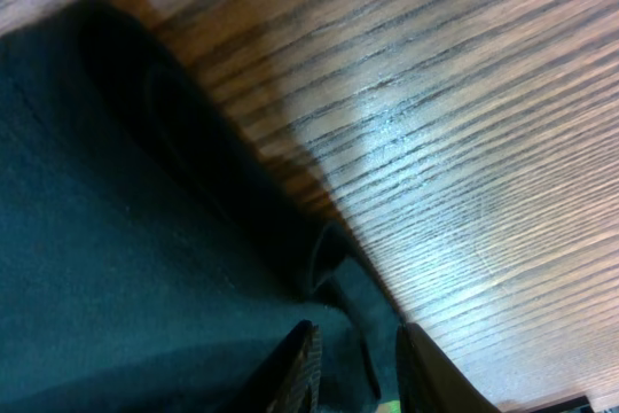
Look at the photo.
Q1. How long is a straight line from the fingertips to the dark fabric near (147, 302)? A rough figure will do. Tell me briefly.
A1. 7 cm, roughly.

